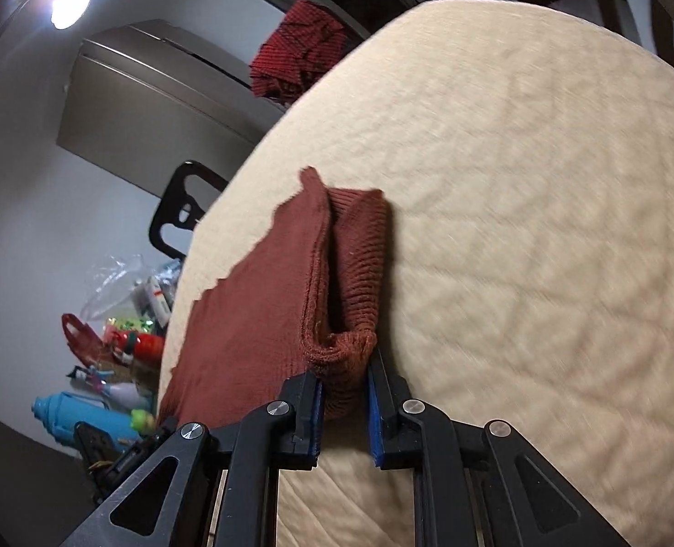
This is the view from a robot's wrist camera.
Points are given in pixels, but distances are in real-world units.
1. How far off is pixel column 201, row 99 from pixel column 424, row 62?
Best guess: 1071 mm.
2. Is pixel column 529, row 282 nearer to the camera than pixel column 201, row 99, or the other way round?
That's pixel column 529, row 282.
3. Where along the depth axis is pixel column 319, row 104, counting from the camera?
401 mm or so.
4. Okay, how far behind pixel column 486, row 244 does pixel column 249, row 401 sit?
53 mm farther.
